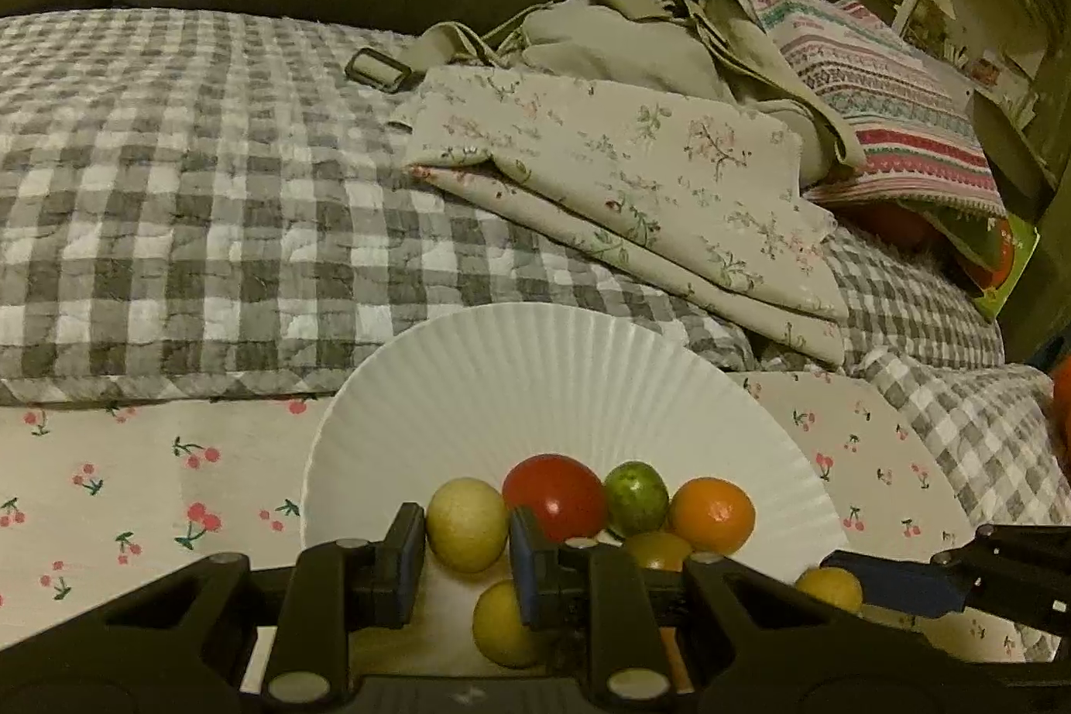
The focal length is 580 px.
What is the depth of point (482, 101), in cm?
35.0
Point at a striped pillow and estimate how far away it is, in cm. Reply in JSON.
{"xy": [925, 156], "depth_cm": 38.6}
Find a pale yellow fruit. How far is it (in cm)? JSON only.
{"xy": [468, 520], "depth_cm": 14.6}
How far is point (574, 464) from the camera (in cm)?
19.7
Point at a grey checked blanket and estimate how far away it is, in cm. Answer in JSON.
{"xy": [142, 202], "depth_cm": 20.3}
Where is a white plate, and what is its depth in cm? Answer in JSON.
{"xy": [477, 390], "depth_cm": 22.0}
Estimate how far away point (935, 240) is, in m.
0.507
